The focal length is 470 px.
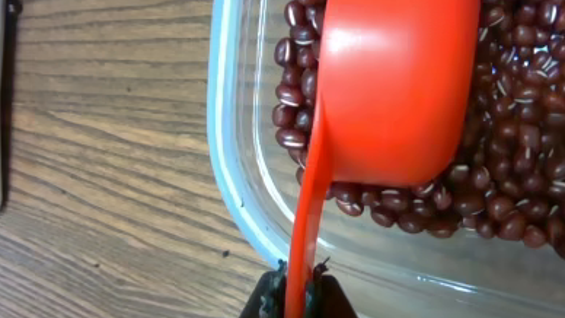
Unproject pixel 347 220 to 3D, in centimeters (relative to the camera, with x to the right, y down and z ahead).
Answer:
(2.4, 2.3, 17.7)

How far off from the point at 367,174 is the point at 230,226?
0.359ft

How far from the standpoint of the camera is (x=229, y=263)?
204mm

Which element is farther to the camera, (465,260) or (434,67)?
(465,260)

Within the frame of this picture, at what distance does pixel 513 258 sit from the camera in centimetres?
15.2

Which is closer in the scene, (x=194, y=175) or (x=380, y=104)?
(x=380, y=104)

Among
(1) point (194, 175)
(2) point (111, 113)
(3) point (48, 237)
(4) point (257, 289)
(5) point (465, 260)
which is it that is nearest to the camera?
(4) point (257, 289)

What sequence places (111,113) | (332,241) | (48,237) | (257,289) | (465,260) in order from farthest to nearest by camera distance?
1. (48,237)
2. (111,113)
3. (332,241)
4. (465,260)
5. (257,289)

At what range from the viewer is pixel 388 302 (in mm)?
173

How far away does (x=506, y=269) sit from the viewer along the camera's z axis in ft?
0.50

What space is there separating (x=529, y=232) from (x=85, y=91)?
20.5cm

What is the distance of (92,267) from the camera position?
241 millimetres

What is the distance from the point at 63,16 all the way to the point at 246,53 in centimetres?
17.0

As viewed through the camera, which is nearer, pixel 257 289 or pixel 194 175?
pixel 257 289

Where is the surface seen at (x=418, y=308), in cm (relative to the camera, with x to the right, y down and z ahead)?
(4.8, 5.2, 16.8)

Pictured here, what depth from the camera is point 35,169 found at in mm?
256

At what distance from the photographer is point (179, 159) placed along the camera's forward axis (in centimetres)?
21.2

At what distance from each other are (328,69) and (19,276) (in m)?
0.25

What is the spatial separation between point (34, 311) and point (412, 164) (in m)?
0.24

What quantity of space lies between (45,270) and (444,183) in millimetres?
219

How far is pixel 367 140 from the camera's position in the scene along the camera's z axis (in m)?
0.10

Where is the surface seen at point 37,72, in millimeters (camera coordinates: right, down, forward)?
(-127, -45, 250)

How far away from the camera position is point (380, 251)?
17.2cm
